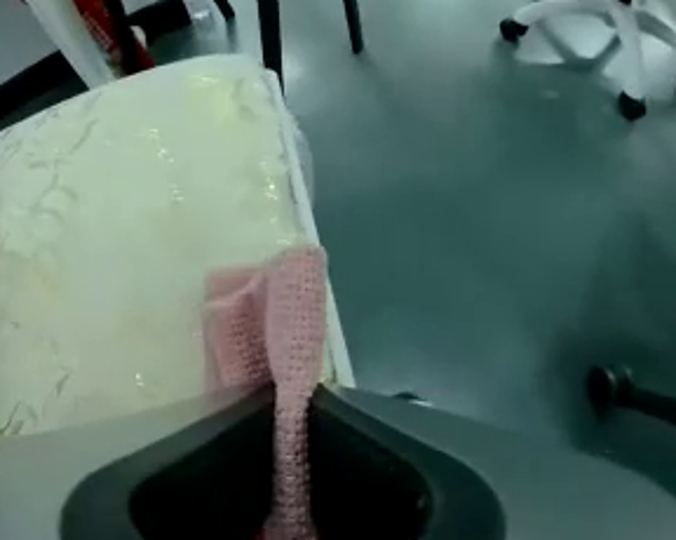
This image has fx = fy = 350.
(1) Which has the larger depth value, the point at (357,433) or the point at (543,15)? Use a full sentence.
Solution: Of the point at (357,433) and the point at (543,15), the more distant from the viewpoint is the point at (543,15).
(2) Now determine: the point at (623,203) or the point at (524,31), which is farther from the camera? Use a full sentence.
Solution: In terms of distance to the camera, between the point at (623,203) and the point at (524,31) the larger belongs to the point at (524,31).
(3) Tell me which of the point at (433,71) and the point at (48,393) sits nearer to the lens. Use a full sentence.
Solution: Of the point at (48,393) and the point at (433,71), the one nearer the lens is the point at (48,393).
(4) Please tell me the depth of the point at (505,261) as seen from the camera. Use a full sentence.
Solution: The range from the camera to the point at (505,261) is 57.6cm.
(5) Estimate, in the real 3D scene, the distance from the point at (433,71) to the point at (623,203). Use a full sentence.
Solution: The straight-line distance between the point at (433,71) and the point at (623,203) is 48.9cm.
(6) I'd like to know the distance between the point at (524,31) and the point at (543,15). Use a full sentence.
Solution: Going straight from the point at (524,31) to the point at (543,15) covers 6.3cm.
